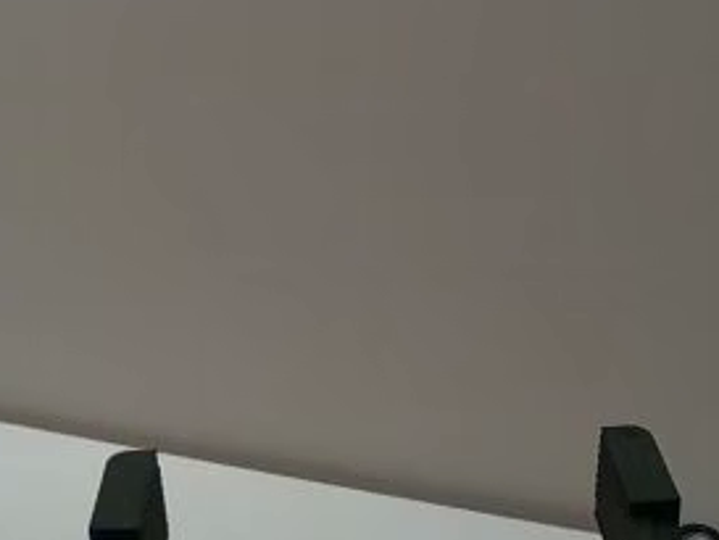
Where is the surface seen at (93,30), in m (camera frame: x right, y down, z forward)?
(-0.104, -0.094, 0.401)

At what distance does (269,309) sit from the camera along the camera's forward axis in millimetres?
435

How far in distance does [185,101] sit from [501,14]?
0.129 m

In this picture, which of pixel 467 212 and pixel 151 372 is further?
pixel 151 372

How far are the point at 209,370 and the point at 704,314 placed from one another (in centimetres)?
20.8

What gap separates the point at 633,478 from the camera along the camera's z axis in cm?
15.7

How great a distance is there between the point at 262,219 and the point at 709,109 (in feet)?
0.576

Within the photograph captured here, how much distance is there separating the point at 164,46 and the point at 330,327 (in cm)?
13.1

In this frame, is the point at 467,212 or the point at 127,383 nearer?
the point at 467,212

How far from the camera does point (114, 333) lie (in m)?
0.463

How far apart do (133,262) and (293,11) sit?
13.6cm

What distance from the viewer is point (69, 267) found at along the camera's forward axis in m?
0.454

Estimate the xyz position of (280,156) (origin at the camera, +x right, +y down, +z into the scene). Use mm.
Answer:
(-31, -44, 402)

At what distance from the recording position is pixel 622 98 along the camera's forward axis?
1.155 feet

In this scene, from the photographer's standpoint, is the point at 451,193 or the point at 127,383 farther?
the point at 127,383

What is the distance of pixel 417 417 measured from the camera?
437 mm

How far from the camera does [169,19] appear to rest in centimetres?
38.9

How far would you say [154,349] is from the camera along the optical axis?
1.512ft

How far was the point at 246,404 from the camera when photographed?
0.460 m

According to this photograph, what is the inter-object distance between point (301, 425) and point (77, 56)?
182 millimetres

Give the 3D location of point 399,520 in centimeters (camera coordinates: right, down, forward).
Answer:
(1.6, 10.0, 42.6)
